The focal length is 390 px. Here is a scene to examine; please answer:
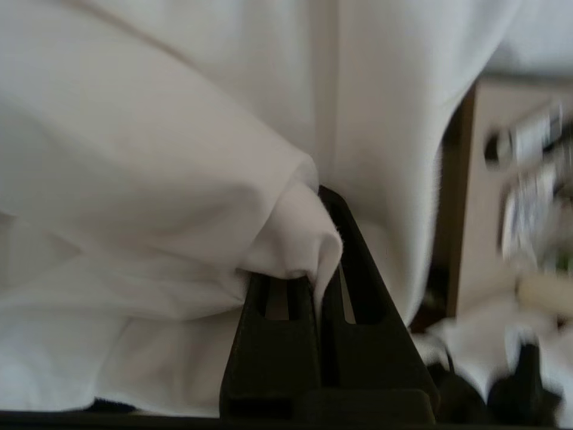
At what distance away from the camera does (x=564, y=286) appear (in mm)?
913

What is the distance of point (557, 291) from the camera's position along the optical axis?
0.92 meters

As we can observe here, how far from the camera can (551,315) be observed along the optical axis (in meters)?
0.92

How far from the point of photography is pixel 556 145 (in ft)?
2.78

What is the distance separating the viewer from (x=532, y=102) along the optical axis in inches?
28.81

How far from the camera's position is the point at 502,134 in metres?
0.69

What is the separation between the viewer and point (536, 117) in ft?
2.45

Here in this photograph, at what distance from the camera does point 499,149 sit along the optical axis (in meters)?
0.70

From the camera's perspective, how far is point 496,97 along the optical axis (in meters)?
0.65
